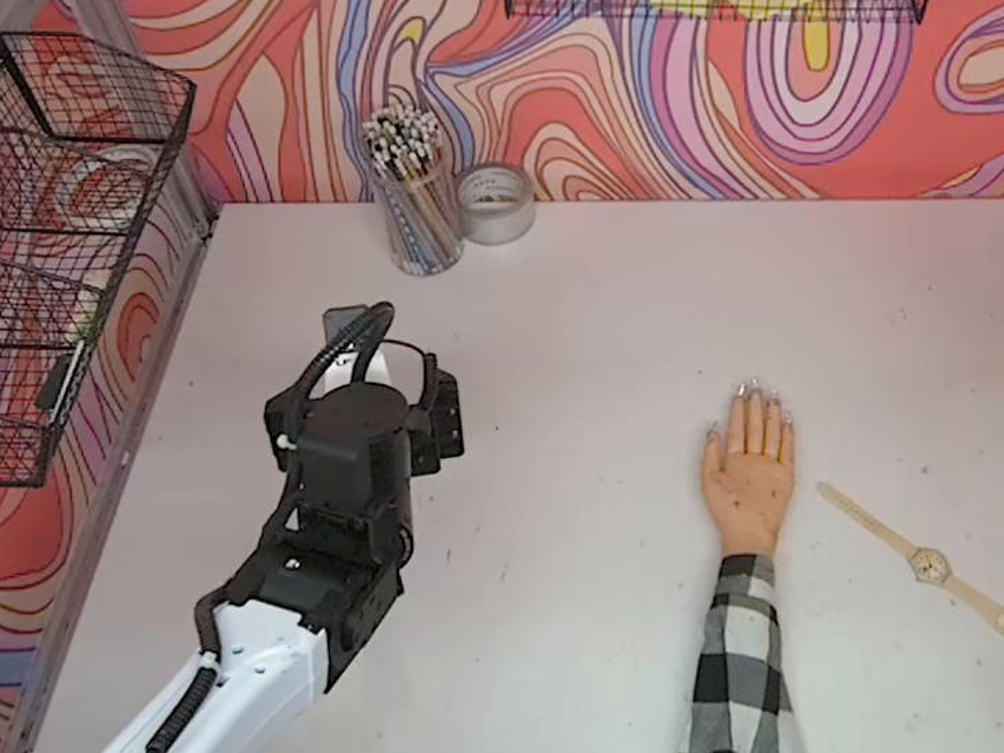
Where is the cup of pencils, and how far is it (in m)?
(413, 167), 1.041 m
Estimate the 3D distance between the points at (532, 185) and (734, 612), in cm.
59.9
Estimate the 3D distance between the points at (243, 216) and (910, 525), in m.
0.864
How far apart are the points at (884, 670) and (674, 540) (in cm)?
21.9
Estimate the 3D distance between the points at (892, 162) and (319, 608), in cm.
88.9
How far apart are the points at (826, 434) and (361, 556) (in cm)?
52.1
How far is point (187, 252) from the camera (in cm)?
124.3
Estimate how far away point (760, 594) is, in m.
0.869
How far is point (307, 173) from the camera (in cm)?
123.2
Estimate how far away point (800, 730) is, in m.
0.844
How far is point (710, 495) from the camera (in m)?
0.955
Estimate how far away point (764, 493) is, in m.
0.940
